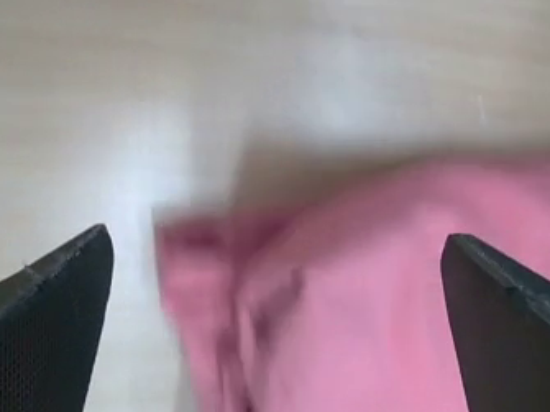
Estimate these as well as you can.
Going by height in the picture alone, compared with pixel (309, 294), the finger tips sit higher.
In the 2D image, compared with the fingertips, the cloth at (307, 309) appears lower.
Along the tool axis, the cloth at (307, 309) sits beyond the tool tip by 0.034m.
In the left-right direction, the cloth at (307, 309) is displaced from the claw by 0.008m right.
